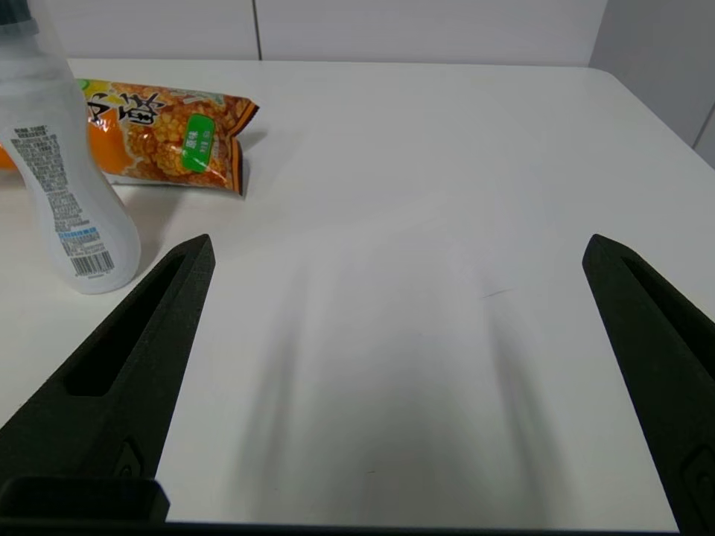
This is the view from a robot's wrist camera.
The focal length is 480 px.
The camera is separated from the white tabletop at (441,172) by 0.40 m.
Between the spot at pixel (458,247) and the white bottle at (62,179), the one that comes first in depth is the white bottle at (62,179).
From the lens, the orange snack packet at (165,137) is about 0.34 m away.
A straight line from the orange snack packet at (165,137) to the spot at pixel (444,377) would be 0.25 m long.
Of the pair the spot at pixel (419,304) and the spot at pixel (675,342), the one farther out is the spot at pixel (419,304).
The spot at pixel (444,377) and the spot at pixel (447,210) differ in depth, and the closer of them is the spot at pixel (444,377).
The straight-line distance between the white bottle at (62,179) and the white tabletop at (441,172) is 0.27 m.
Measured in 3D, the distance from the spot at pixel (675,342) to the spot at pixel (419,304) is 0.20 m.
